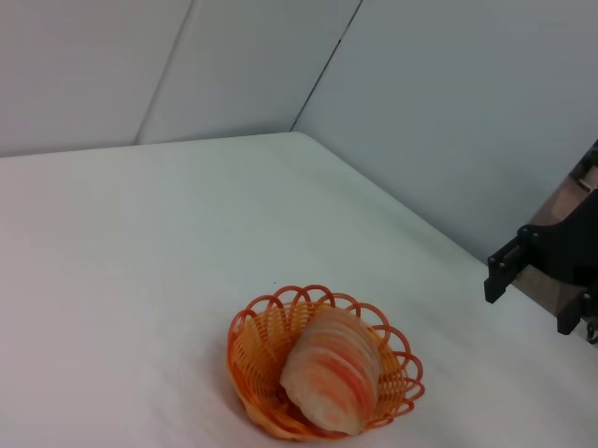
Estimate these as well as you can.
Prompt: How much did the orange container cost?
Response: Can't tell from the photo.

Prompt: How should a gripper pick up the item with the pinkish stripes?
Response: Gently, without squashing it.

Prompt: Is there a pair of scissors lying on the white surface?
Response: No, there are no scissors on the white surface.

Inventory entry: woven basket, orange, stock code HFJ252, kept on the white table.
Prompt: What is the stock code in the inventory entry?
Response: The stock code is HFJ252.

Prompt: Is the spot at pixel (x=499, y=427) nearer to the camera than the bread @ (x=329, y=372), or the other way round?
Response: bread @ (x=329, y=372)

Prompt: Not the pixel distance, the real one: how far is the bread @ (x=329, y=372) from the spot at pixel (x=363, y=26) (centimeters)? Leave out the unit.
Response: 69.4

